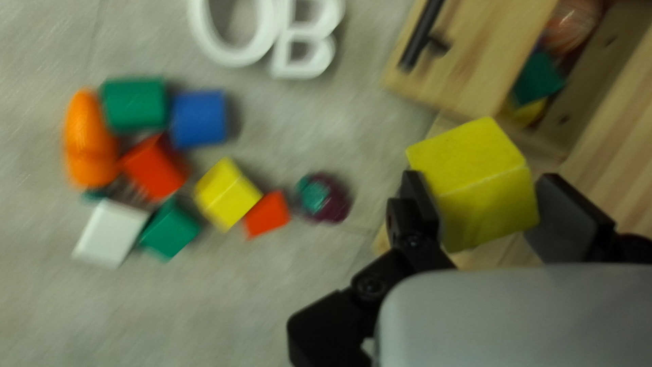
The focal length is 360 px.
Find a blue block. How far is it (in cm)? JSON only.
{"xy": [198, 125], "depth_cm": 28.8}
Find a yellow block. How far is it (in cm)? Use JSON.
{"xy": [469, 161], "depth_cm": 15.1}
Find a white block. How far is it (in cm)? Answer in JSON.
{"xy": [116, 223], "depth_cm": 30.4}
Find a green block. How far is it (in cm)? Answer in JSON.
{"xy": [134, 100], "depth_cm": 26.3}
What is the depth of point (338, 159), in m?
0.379
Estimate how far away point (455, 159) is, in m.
0.155
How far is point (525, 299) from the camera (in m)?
0.074
